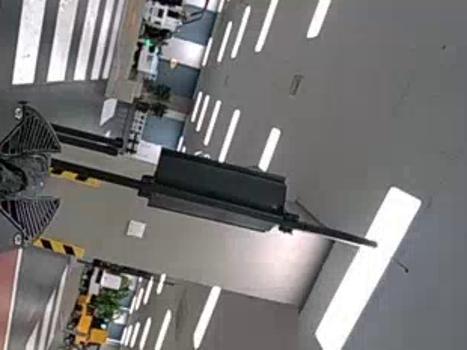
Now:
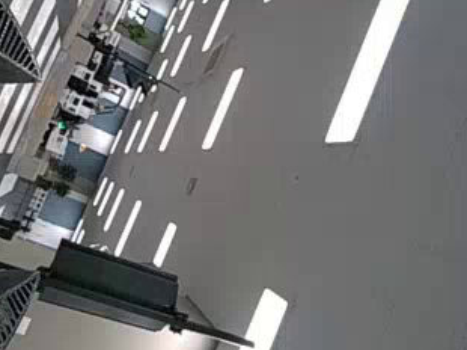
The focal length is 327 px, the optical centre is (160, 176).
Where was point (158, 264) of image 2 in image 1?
[264, 168]
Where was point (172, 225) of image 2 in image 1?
[275, 130]
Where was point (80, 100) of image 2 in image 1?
[164, 11]
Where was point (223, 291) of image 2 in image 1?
[338, 193]
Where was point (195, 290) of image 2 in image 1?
[305, 194]
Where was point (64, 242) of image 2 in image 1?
[165, 151]
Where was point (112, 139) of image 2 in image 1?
[202, 50]
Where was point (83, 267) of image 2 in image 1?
[186, 173]
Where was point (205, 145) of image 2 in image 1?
[311, 33]
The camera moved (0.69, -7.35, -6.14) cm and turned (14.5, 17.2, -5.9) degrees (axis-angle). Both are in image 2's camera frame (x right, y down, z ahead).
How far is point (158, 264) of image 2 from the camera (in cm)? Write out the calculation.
Same point in image 1: (264, 168)
Lens distortion: small
Without the rotation = (264, 168) rotated by (-14.5, -17.2, 5.9) degrees = (160, 257)
Parallax in y = 257 − 264 = -7 px, too small to triangulate
Estimated depth ≈ 450.8 cm
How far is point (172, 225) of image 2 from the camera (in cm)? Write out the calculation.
Same point in image 1: (275, 130)
Lens distortion: small
Without the rotation = (275, 130) rotated by (-14.5, -17.2, 5.9) degrees = (172, 220)
Parallax in y = 220 − 225 = -5 px, too small to triangulate
Estimated depth ≈ 462.9 cm
